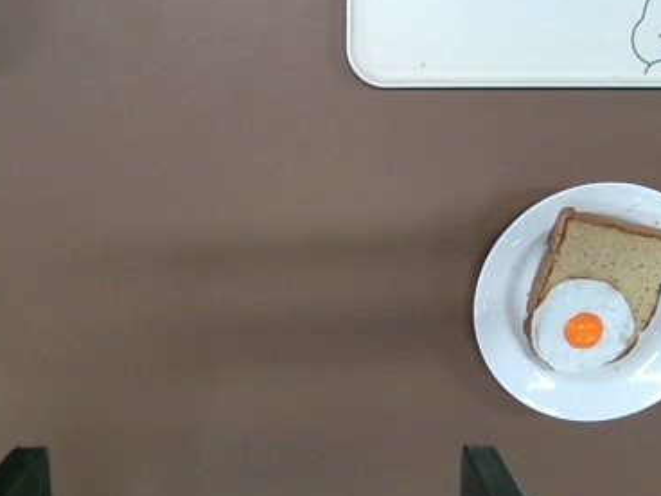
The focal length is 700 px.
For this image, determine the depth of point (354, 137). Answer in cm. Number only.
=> 60.6
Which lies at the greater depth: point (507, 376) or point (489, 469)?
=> point (507, 376)
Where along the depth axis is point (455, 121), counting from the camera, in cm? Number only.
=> 60.6
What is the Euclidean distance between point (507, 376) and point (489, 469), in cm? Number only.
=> 52.6
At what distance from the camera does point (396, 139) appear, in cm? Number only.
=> 60.8
